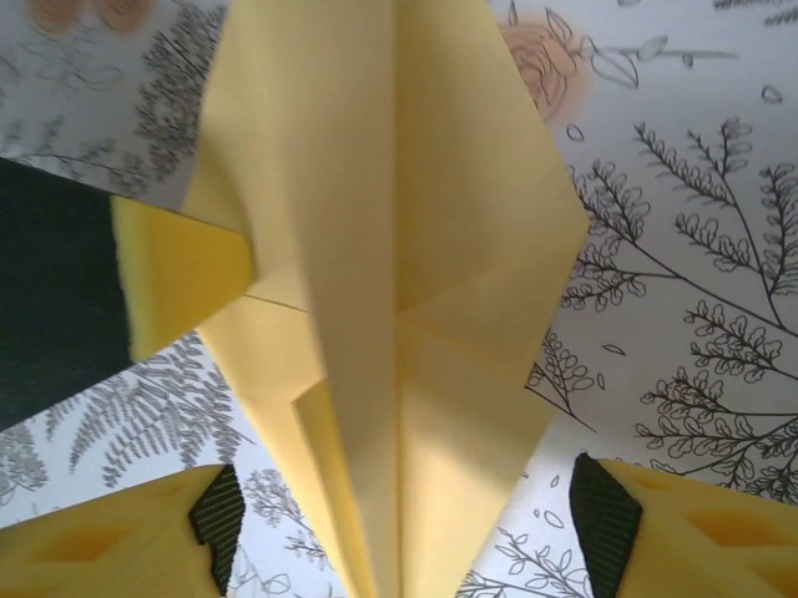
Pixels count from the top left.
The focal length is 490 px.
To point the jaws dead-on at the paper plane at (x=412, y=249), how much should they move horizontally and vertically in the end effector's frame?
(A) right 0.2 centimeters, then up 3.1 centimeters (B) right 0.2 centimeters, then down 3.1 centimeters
A
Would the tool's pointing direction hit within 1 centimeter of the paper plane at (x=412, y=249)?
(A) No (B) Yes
A
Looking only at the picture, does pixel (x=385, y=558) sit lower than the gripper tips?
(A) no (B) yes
B
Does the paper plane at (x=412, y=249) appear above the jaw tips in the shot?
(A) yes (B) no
A
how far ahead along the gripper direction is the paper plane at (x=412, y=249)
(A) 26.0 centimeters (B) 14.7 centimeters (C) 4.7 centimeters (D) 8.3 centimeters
C
